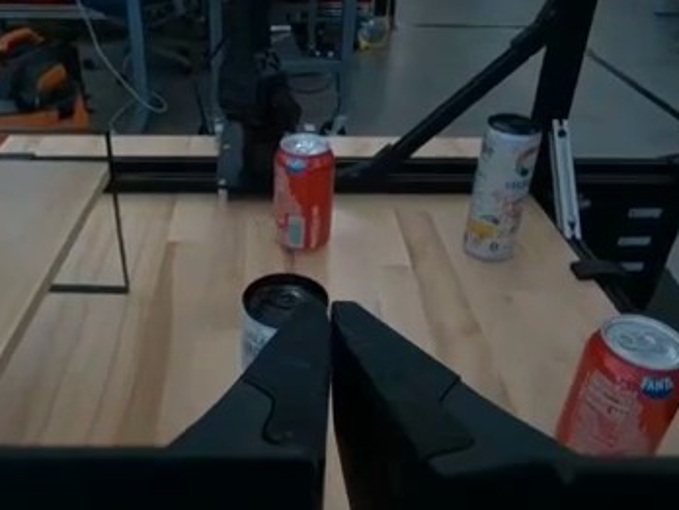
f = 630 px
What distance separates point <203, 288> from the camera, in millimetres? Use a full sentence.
Point <203, 288> sits 656 mm from the camera.

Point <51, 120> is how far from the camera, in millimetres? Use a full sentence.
From the lens, point <51, 120> is about 2187 mm away.

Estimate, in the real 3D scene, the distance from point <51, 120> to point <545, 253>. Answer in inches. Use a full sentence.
The actual distance between point <51, 120> and point <545, 253> is close to 78 in.

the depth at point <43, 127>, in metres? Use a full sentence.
Along the camera's viewing axis, point <43, 127> is 2.18 m out.

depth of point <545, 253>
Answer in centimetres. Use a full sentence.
From the viewpoint of this photo, point <545, 253> is 76 cm away.

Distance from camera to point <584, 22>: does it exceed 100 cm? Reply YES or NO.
NO

